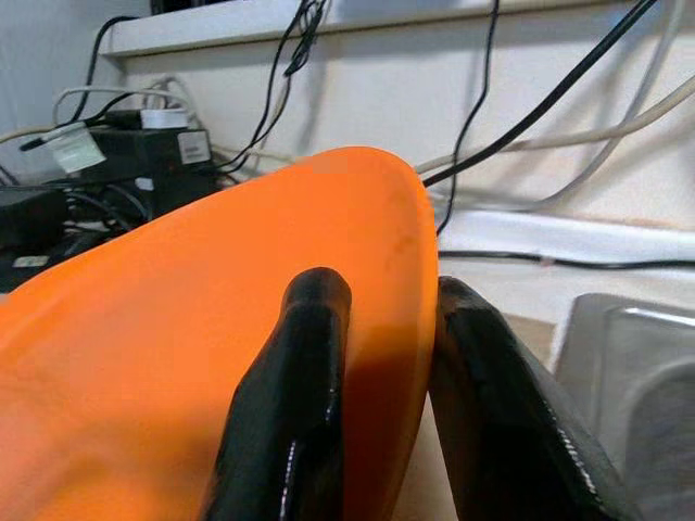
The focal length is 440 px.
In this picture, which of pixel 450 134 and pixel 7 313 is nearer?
pixel 7 313

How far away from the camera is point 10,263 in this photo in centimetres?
35.4

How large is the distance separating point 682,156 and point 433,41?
0.219 meters

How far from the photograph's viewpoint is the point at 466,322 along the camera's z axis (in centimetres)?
7.3

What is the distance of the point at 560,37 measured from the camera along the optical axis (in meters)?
0.333

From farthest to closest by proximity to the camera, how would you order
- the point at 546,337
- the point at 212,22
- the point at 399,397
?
the point at 212,22 → the point at 546,337 → the point at 399,397

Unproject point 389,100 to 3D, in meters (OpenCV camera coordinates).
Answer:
(0.041, -0.149, 0.423)

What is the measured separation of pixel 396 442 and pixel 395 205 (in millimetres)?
68

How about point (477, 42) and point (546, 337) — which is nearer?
point (546, 337)

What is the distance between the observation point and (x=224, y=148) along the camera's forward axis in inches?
21.86

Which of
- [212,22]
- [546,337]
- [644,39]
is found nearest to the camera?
[546,337]

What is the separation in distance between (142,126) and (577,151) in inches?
17.81

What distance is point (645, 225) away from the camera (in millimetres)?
354

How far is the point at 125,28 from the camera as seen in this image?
57.6cm

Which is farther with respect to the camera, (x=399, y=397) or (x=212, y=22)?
(x=212, y=22)

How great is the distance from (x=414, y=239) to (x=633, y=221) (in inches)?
13.25

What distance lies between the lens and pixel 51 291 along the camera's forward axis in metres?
0.239

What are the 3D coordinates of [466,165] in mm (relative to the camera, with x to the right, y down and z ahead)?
(94, -69, 343)

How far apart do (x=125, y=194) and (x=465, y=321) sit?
46.8cm

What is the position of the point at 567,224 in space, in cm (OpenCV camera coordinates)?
(19.4, -2.6, 38.1)

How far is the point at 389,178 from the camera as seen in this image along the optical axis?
13.5cm

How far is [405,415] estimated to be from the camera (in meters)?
0.074

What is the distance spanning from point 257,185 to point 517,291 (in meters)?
0.227
